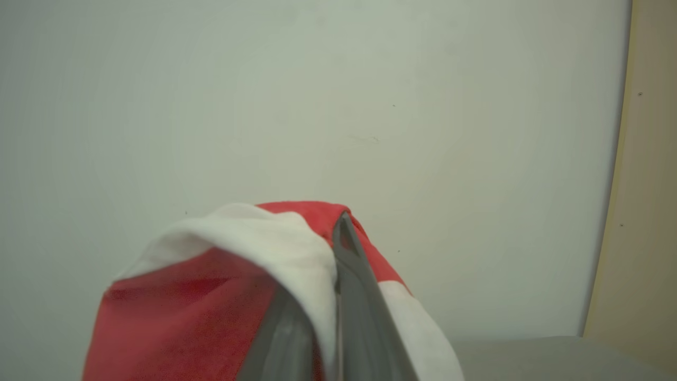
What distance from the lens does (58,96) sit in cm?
48.0

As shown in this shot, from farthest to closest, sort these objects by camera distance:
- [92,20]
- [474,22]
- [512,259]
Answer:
[512,259]
[474,22]
[92,20]

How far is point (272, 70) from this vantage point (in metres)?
0.580

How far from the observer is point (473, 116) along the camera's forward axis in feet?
2.321

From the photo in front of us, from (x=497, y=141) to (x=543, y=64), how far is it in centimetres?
27.9

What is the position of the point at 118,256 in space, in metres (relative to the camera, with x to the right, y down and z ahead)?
(-0.478, 0.098, 0.541)

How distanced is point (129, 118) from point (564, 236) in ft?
4.246

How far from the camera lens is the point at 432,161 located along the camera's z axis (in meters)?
0.701

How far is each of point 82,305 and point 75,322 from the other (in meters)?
0.042

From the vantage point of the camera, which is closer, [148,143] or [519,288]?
[148,143]

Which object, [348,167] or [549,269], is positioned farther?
[549,269]

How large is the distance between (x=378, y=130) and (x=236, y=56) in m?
0.368

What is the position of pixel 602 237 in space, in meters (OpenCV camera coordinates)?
(0.963, 0.098, 0.895)

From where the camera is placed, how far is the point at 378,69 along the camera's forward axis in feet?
2.075

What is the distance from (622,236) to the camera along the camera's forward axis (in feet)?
2.293

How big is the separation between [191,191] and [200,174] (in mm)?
42

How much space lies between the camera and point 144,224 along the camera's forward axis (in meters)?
0.549

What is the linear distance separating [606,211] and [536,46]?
26.04 inches

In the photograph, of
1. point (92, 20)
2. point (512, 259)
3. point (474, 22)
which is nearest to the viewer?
point (92, 20)

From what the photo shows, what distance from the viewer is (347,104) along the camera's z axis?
62.9cm

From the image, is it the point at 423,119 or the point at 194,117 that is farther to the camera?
the point at 423,119

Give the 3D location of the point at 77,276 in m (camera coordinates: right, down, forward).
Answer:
(-0.560, 0.140, 0.523)

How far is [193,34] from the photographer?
20.86 inches
